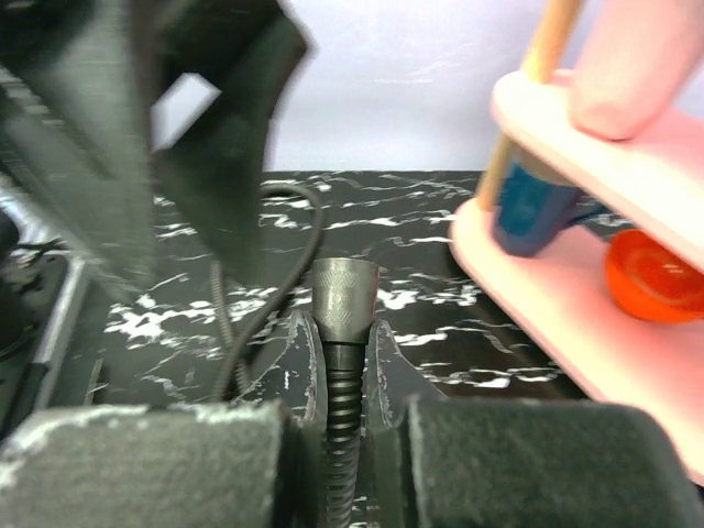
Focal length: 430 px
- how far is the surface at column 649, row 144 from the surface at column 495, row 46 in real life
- The surface at column 495, row 46 and the surface at column 649, row 144 are 27.9 cm apart.
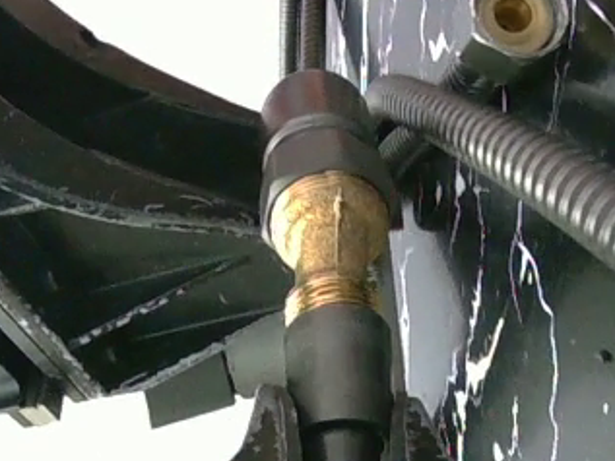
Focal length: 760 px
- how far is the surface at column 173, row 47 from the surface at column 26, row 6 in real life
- The surface at column 26, row 6 and the surface at column 173, row 47 are 48.8 cm apart.
